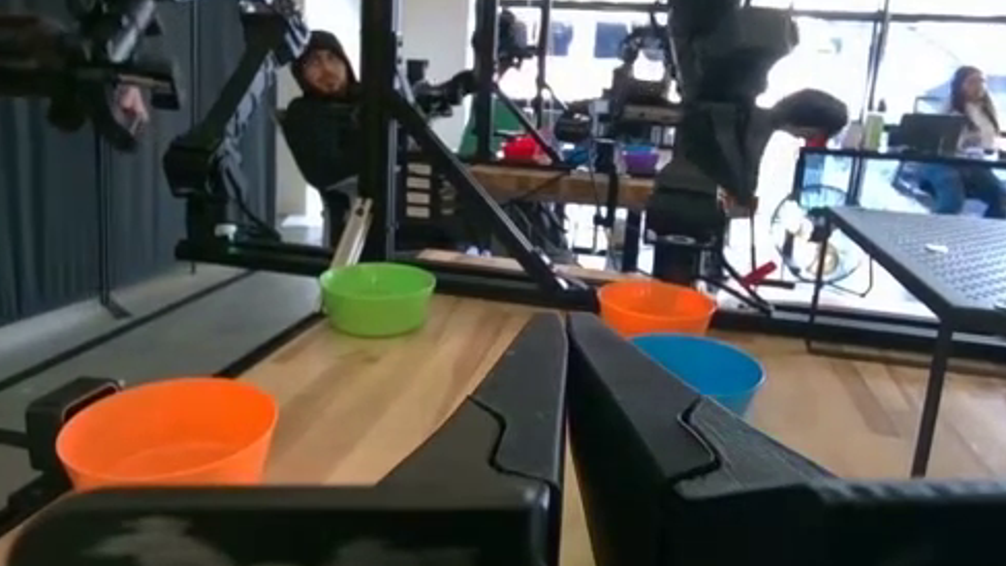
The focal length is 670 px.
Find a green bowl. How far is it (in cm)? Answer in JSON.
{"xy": [374, 292], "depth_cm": 73.1}
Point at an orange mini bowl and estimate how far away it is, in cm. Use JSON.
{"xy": [180, 432], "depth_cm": 43.8}
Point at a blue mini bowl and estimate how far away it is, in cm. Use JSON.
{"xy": [690, 350], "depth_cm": 56.4}
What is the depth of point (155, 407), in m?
0.434
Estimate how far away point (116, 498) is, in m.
0.034
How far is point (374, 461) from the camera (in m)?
0.455
